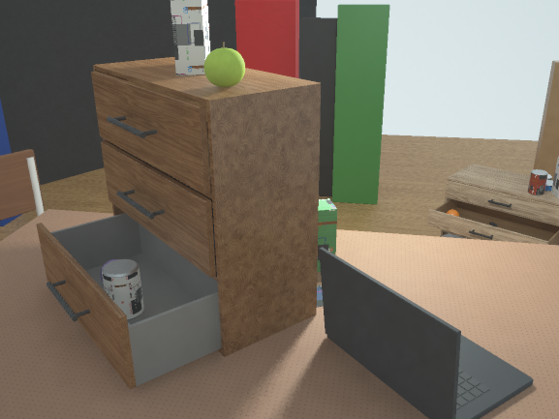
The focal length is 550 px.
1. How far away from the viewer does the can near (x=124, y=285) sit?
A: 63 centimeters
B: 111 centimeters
B
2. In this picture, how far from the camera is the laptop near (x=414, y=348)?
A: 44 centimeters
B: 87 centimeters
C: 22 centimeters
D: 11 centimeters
B
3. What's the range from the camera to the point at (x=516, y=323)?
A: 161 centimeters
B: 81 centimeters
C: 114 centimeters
C
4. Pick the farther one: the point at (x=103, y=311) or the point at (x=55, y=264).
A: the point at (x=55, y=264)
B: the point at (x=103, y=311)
A
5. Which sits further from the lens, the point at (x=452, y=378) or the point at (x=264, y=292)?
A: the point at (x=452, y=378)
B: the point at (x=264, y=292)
B
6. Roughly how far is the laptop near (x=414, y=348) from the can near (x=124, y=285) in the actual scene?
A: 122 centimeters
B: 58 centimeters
B
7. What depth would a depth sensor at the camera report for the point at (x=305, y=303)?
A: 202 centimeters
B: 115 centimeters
B
